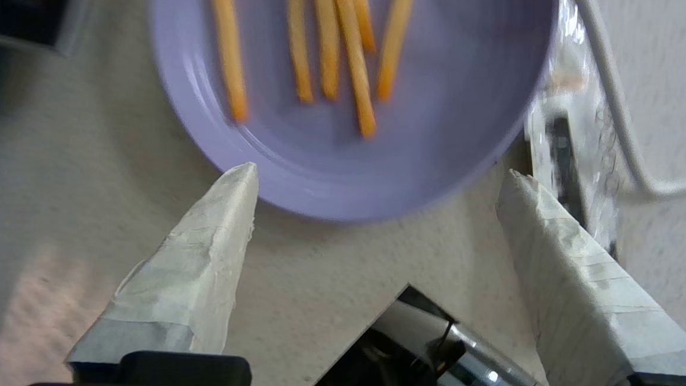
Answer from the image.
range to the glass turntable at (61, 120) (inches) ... not in the image
fries position in the image ... (324, 46)
the point at (583, 32) distance from viewpoint (inches) ... 8
